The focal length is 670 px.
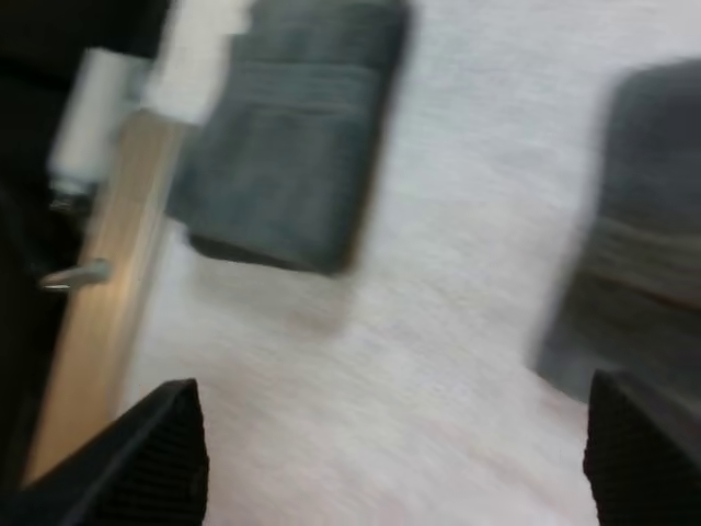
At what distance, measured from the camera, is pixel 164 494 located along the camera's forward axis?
9.1cm

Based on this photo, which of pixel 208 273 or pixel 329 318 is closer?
pixel 329 318

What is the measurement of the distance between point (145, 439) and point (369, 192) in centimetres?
26.4

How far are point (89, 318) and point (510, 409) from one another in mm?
337

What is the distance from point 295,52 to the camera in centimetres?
32.5

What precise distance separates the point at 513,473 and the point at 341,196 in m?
0.143

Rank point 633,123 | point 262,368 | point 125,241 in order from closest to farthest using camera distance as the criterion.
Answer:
point 633,123, point 262,368, point 125,241

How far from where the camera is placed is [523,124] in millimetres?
291

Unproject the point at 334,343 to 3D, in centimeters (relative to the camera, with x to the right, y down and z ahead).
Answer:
(-1.2, 3.7, 34.8)

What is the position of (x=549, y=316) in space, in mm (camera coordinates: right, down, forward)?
(77, 17, 270)

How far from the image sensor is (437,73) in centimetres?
32.3

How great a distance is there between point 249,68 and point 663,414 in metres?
0.308

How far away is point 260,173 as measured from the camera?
336mm

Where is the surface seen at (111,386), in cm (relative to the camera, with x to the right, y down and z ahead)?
(-17.5, 8.0, 47.6)

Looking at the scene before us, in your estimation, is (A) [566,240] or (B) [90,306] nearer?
(A) [566,240]

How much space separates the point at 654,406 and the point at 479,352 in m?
0.205

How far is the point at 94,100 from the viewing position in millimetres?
472

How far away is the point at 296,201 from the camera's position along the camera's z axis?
31.9cm

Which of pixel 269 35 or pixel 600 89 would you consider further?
pixel 269 35

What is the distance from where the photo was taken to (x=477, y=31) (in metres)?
0.312

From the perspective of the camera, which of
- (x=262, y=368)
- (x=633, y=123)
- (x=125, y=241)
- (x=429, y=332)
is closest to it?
(x=633, y=123)

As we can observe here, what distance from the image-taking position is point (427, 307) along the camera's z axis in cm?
31.4

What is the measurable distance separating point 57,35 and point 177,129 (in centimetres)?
20.0
